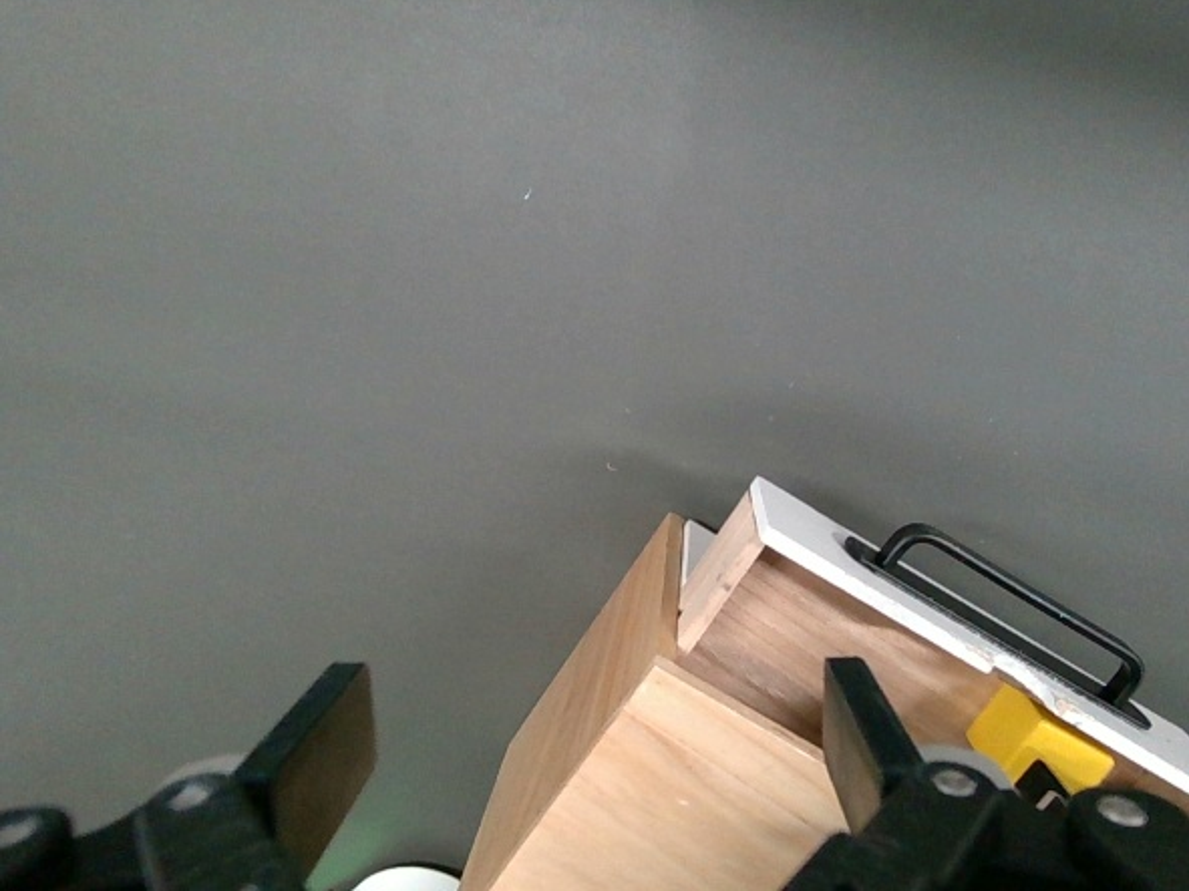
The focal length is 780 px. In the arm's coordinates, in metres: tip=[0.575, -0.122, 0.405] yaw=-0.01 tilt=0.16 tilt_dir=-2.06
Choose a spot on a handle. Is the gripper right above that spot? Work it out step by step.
Handle: pixel (914, 533)
Where the gripper would land: (679, 369)
Offset right in the picture ~ 0.134 m
Offset up in the picture ~ -0.064 m
Picture right, in the arm's axes = (cos(yaw), sin(yaw)) = (cos(-0.01), sin(-0.01)) = (1.000, -0.010)
Picture up, in the arm's axes = (-sin(yaw), cos(yaw)) = (0.010, 1.000)
Move = offset right * picture right + offset up * picture up = 0.134 * (1.000, -0.010) + (-0.064) * (0.010, 1.000) = (0.133, -0.065) m
New position = tip + move = (0.575, -0.122) + (0.133, -0.065) = (0.708, -0.187) m
Distance to move = sqrt(0.133**2 + (-0.065)**2) = 0.148 m
Lined up (within 0.02 m)? 0.148 >= 0.02, so no
